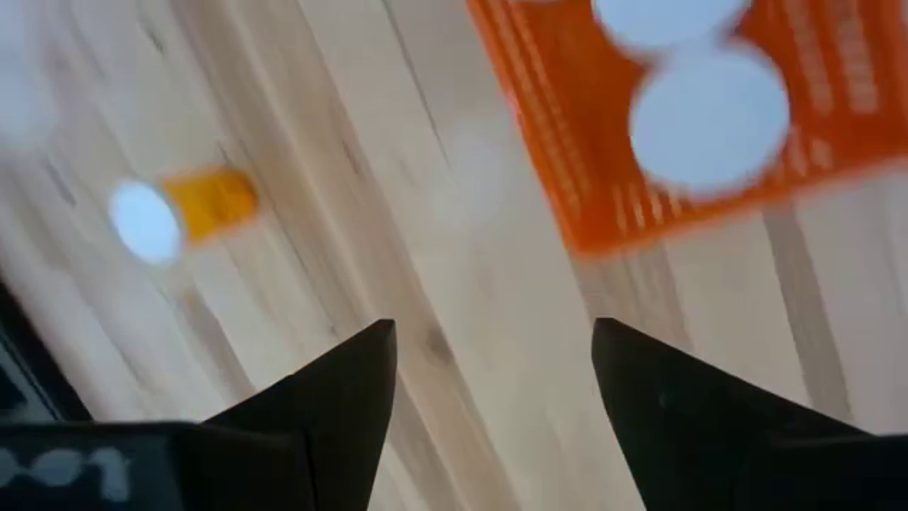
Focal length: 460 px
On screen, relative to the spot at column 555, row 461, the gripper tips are higher.
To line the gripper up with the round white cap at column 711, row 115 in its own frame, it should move 69mm to the right and 49mm up.
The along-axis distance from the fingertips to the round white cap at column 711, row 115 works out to 52mm.
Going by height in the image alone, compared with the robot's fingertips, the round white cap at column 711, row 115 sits higher.
